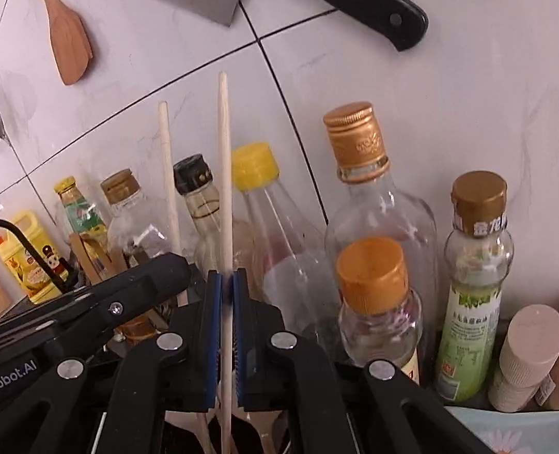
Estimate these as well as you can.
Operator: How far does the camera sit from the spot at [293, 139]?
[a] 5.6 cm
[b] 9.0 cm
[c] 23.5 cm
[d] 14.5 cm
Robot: c
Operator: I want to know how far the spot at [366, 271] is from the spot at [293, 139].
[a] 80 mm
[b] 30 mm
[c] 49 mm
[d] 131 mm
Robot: d
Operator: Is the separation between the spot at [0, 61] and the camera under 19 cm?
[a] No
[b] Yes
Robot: a
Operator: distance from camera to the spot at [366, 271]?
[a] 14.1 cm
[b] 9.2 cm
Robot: a
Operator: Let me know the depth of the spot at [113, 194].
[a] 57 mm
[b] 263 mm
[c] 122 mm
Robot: b
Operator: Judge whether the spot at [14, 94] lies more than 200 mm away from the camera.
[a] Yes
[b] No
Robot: a
